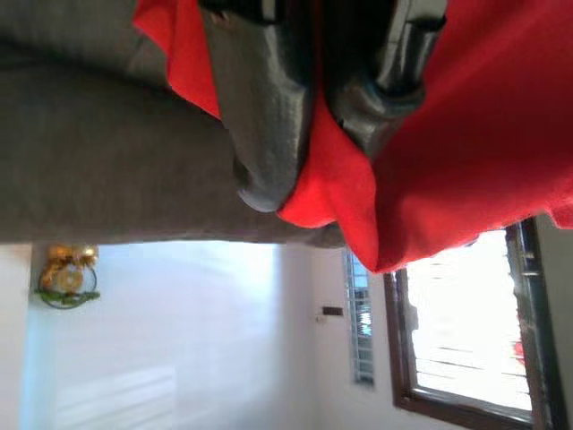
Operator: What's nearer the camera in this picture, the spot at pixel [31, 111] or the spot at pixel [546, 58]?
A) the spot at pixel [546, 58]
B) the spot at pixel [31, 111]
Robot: A)
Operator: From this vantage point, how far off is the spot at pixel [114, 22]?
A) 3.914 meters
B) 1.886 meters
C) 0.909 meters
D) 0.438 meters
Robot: D)
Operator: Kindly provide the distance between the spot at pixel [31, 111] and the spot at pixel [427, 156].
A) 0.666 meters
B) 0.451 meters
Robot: B)
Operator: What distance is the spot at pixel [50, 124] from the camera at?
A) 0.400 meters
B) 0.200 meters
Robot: A)
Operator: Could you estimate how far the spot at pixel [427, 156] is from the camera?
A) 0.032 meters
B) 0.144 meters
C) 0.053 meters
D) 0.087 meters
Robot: D)
